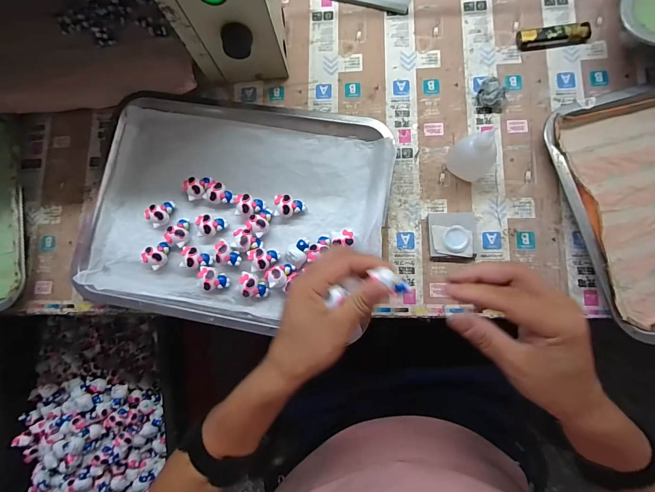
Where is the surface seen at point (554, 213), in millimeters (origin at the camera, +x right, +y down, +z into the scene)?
(254, -37, 383)

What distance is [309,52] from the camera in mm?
435

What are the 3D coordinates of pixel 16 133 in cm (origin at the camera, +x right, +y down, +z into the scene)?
(-39.3, -14.2, 43.4)

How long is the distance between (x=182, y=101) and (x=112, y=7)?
154mm

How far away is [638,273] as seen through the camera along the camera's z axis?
36.0cm

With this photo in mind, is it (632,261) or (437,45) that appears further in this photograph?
(437,45)

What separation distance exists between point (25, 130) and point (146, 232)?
0.211 meters

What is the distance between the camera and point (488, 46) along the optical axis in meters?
0.420

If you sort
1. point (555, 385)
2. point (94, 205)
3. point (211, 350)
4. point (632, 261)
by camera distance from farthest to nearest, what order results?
point (211, 350) → point (94, 205) → point (632, 261) → point (555, 385)

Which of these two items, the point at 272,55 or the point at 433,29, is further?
the point at 433,29

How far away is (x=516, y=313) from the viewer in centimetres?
24.1

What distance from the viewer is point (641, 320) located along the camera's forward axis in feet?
1.123

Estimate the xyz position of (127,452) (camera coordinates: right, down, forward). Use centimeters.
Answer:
(-32.8, 34.0, 56.4)

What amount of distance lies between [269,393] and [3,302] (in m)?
0.360

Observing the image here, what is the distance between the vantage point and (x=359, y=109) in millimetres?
419

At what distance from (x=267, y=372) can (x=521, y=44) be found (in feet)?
1.511

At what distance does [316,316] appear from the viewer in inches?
10.86

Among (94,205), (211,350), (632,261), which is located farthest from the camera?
(211,350)

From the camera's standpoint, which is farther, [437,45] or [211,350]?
[211,350]

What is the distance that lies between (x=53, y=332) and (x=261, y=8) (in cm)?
67.7

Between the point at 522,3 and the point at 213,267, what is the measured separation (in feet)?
1.615

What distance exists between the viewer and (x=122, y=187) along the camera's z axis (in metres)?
0.424

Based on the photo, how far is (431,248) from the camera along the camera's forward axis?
0.381m
